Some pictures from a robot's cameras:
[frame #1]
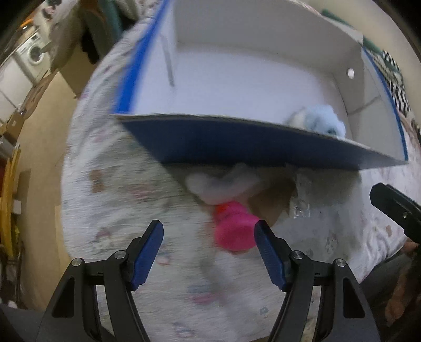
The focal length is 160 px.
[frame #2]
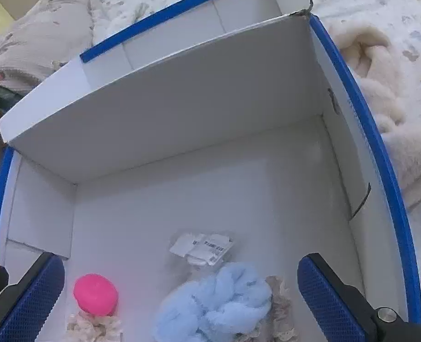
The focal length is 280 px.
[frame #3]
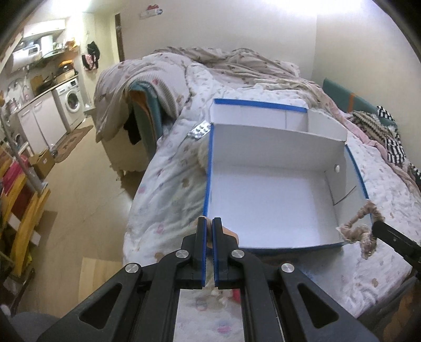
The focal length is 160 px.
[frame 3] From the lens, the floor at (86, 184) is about 107.1 cm away.
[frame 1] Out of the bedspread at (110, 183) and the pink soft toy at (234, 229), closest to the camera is the pink soft toy.
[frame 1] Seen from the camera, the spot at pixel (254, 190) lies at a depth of 17.8 cm.
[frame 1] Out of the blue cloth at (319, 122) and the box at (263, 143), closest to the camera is the box.
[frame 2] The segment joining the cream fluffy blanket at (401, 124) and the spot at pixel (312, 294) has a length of 19.1 cm.
